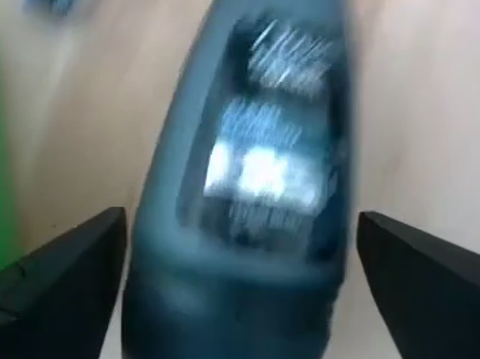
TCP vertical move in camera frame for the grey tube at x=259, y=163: up
